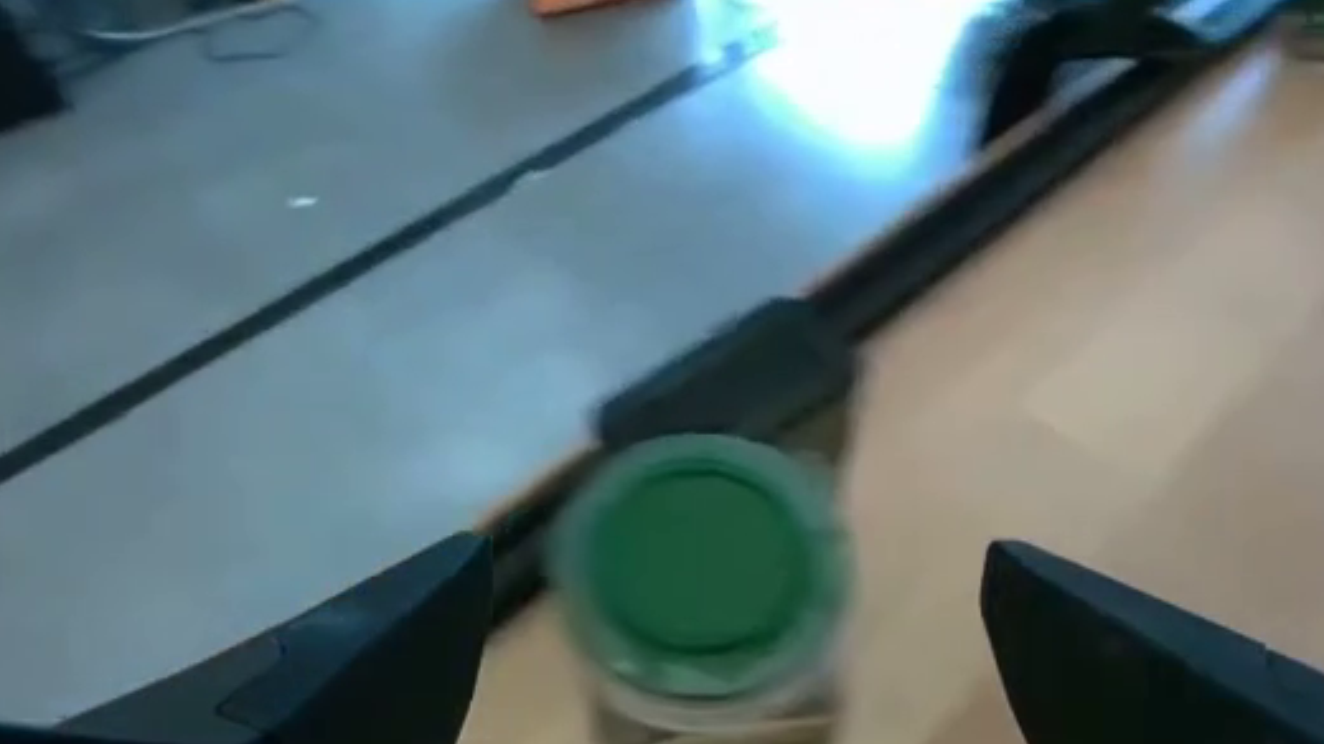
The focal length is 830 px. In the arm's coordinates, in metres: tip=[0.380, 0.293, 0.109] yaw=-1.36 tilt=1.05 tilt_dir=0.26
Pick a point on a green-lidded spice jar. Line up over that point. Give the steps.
Green-lidded spice jar: pixel (695, 603)
Spot straight below the gripper: (740, 615)
Gap right in the image ≈ -0.007 m
Gap up in the image ≈ 0.002 m
Image right, in the arm's axes = (cos(yaw), sin(yaw)) = (cos(-1.36), sin(-1.36)) = (0.209, -0.978)
Image up, in the arm's axes = (-sin(yaw), cos(yaw)) = (0.978, 0.209)
Move = gap right * image right + gap up * image up = -0.007 * (0.209, -0.978) + 0.002 * (0.978, 0.209) = (0.000, 0.007) m
New position = tip + move = (0.380, 0.293) + (0.000, 0.007) = (0.380, 0.300) m
Length of the move = sqrt(0.000^2 + 0.007^2) = 0.007 m
Lined up already (within 0.02 m)? 0.007 < 0.02, so yes
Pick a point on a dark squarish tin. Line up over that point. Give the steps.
Dark squarish tin: pixel (720, 387)
Spot straight below the gripper: (740, 615)
Gap right in the image ≈ -0.001 m
Gap up in the image ≈ 0.065 m
Image right, in the arm's axes = (cos(yaw), sin(yaw)) = (cos(-1.36), sin(-1.36)) = (0.209, -0.978)
Image up, in the arm's axes = (-sin(yaw), cos(yaw)) = (0.978, 0.209)
Move = gap right * image right + gap up * image up = -0.001 * (0.209, -0.978) + 0.065 * (0.978, 0.209) = (0.063, 0.015) m
New position = tip + move = (0.380, 0.293) + (0.063, 0.015) = (0.443, 0.308) m
Length of the move = sqrt(0.063^2 + 0.015^2) = 0.065 m
Lined up already (within 0.02 m)? 0.065 >= 0.02, so no
